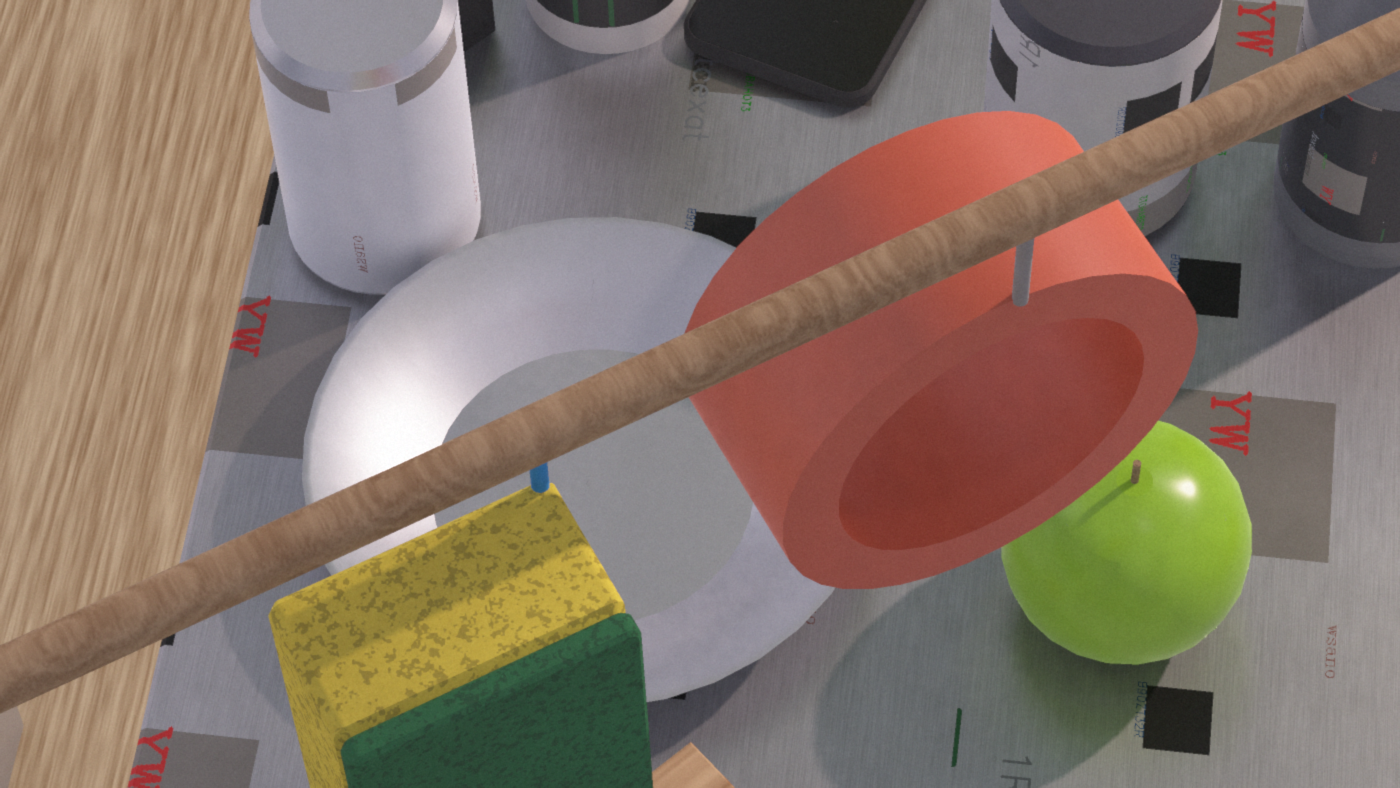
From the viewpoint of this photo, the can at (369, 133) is 4ft away.
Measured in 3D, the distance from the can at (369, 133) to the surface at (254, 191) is 4ft.
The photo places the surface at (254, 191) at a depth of 8ft.
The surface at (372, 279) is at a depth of 4ft.
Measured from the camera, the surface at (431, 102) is 4ft away.
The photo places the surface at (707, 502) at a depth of 4ft.
